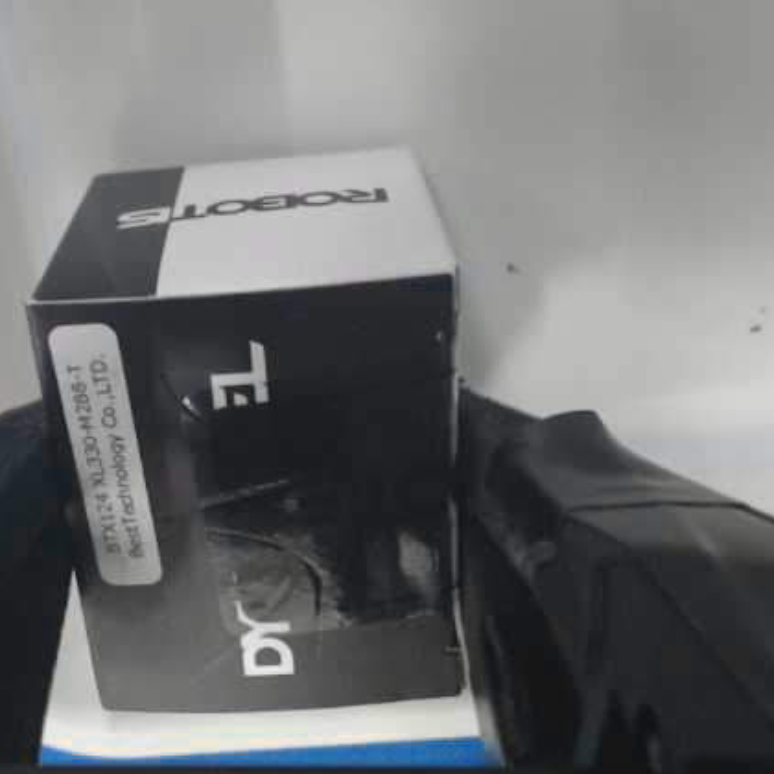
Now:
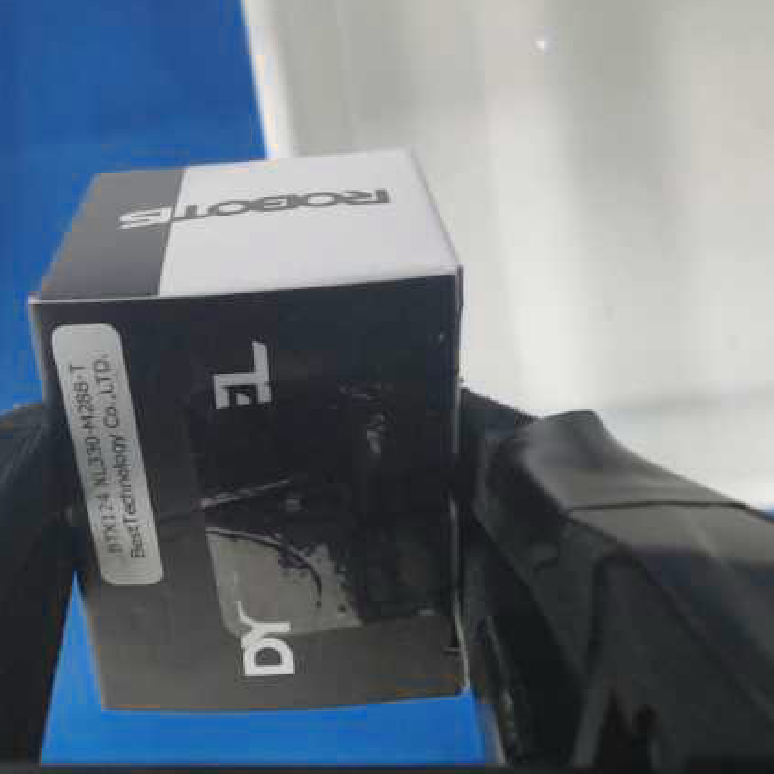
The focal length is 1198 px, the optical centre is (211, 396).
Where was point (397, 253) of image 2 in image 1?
moved
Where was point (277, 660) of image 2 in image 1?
moved
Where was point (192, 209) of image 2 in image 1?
moved
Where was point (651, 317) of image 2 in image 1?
[600, 271]
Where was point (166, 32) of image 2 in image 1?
out of view
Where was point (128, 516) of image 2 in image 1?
moved
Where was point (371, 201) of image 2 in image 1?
moved
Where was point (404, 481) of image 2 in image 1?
moved
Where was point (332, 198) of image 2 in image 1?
moved
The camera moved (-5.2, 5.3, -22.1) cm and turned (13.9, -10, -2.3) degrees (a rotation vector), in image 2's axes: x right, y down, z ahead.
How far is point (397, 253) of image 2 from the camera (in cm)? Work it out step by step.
Same point in image 1: it moved, so can't triangulate
Depth by eye: about 13.4 cm
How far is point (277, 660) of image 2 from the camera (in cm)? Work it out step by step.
Same point in image 1: it moved, so can't triangulate
Depth by eye: about 15.3 cm
